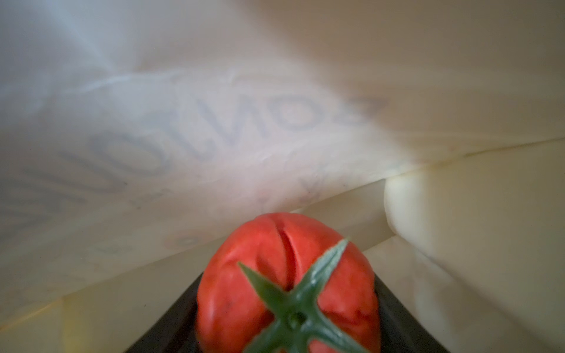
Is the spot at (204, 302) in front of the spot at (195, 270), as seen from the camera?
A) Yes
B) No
A
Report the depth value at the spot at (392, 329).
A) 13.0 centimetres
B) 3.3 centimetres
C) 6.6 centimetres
C
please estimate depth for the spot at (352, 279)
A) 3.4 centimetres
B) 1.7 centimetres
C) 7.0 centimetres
C
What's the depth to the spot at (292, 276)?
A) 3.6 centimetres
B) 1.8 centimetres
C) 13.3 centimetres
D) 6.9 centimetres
D
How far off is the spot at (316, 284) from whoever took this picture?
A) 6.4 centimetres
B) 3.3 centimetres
A
